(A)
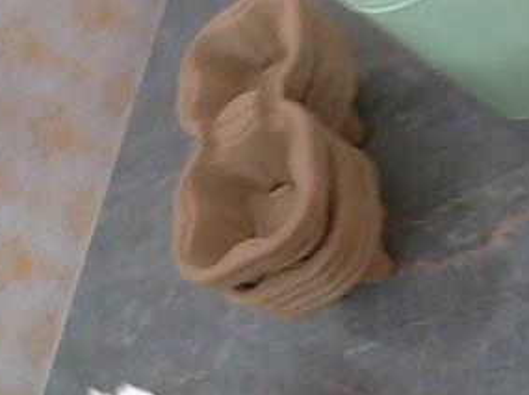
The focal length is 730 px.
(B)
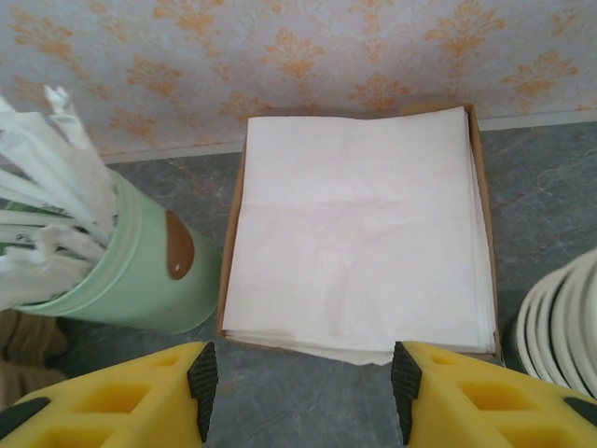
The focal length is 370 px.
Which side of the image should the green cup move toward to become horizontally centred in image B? right
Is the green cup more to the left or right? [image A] right
